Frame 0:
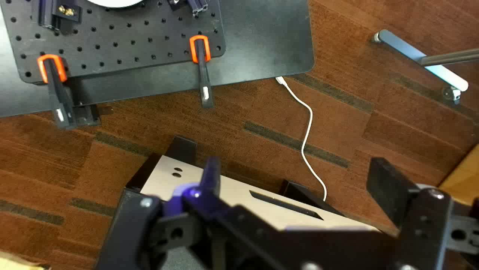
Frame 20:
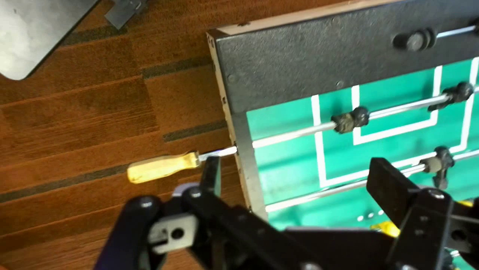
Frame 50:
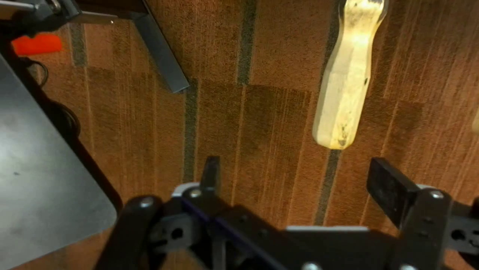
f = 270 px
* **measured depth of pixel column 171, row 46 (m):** 1.02
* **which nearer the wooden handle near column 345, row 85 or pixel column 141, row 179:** wooden handle near column 345, row 85
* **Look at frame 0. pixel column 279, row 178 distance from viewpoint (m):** 1.41
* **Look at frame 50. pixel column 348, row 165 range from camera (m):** 1.21
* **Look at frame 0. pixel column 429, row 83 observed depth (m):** 1.48
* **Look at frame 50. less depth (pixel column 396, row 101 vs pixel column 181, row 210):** pixel column 181, row 210
